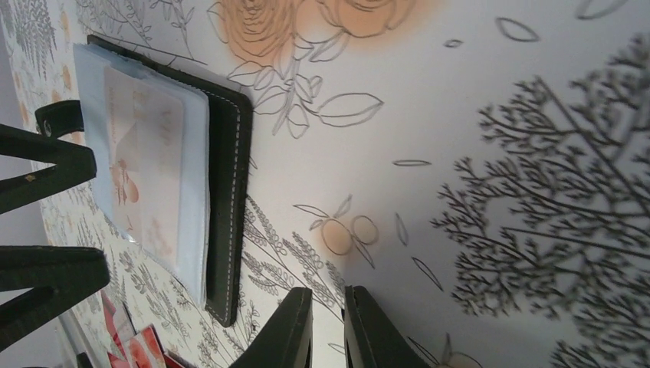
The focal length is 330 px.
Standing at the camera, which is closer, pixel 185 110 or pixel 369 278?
pixel 369 278

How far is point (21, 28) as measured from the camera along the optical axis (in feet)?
1.04

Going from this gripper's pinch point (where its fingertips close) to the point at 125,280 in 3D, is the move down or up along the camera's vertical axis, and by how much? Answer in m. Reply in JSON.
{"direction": "down", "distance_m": 0.040}

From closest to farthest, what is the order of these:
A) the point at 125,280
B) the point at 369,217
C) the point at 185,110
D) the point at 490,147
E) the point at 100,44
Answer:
the point at 490,147 < the point at 369,217 < the point at 185,110 < the point at 100,44 < the point at 125,280

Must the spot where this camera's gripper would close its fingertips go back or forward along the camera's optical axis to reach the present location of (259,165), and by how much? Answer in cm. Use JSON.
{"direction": "forward", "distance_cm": 1.9}

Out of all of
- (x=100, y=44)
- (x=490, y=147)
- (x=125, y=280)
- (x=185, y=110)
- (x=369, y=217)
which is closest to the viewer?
(x=490, y=147)

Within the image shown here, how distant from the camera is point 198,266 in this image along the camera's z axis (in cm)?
14.2

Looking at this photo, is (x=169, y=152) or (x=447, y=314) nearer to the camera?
(x=447, y=314)

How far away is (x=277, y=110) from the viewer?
10.3cm

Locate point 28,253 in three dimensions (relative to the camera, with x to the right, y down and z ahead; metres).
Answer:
(-0.090, 0.020, 0.098)

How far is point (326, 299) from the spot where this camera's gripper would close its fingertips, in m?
0.01

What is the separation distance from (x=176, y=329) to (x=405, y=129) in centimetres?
19.8

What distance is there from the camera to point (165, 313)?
0.21m

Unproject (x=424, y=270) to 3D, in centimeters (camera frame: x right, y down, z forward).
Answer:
(2.4, 2.0, 8.0)

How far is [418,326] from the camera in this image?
84 millimetres

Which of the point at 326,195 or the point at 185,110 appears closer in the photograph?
the point at 326,195

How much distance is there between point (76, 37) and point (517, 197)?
0.902ft

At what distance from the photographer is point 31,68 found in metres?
0.33

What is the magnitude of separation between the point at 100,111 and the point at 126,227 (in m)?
0.06

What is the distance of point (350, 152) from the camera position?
8.7cm

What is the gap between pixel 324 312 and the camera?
10.7 cm

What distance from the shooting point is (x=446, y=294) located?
0.08 m

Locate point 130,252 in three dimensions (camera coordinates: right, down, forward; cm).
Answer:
(-14.0, 4.7, 23.4)

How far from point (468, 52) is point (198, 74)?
10.3 cm

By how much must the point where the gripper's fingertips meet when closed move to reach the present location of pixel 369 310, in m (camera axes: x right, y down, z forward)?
(0.008, -0.006, -0.020)

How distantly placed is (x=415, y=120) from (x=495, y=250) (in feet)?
0.11
